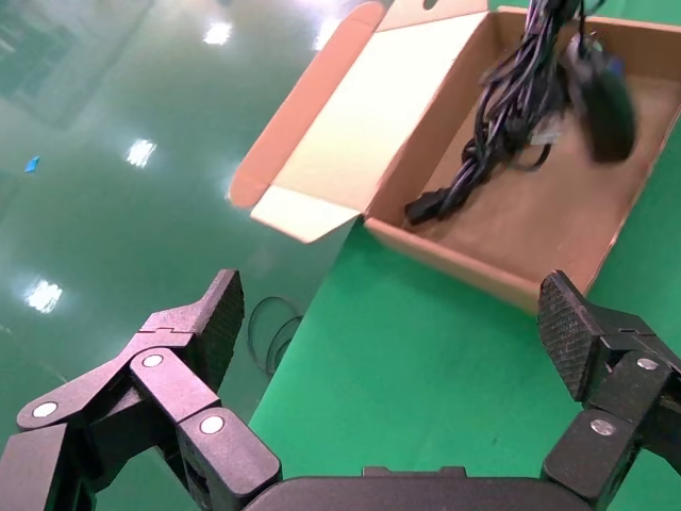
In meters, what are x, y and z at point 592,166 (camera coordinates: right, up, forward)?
(0.209, 0.074, 0.373)

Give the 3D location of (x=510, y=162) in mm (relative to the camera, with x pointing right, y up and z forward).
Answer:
(150, 82, 403)

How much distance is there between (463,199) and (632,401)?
0.331m

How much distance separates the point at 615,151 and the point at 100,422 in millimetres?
385

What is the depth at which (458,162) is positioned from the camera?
427 millimetres

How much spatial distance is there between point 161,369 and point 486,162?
0.345m

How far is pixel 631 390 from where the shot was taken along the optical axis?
9.2 cm

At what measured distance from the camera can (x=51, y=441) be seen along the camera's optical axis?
0.085 metres

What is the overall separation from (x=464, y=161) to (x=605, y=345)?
1.026 ft

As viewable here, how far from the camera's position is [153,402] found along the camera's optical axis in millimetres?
101

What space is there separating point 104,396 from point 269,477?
0.156ft

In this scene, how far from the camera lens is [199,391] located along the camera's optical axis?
0.315ft

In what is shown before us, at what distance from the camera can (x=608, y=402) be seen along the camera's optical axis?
0.089 m

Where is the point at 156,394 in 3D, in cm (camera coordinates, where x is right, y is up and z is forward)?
(-3.7, -2.8, 9.6)

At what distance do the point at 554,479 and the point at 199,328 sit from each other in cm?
8.9

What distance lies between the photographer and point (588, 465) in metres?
0.073

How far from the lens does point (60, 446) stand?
8.3 cm

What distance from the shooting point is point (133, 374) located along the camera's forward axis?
105 mm
